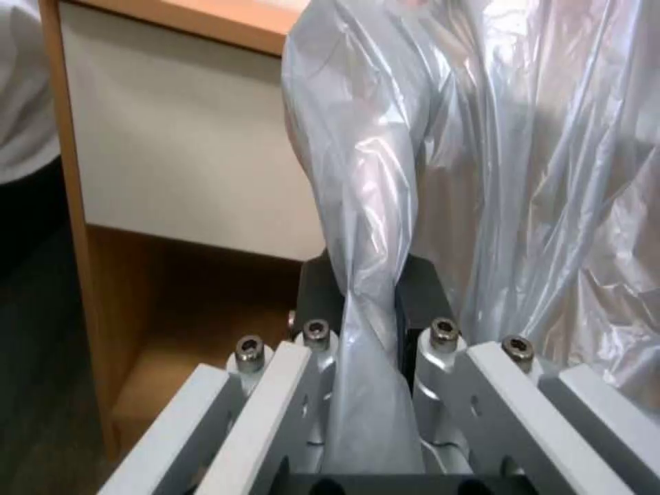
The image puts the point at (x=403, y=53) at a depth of 12.4 centimetres.
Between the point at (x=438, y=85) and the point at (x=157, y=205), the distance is 27.8 centimetres.
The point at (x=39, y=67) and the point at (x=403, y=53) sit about 40.3 centimetres from each other.
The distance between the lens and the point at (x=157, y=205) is 31.5 centimetres.
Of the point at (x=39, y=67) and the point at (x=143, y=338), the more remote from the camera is the point at (x=143, y=338).
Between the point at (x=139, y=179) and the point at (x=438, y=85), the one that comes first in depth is the point at (x=438, y=85).
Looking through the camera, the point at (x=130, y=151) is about 29.4 centimetres away.
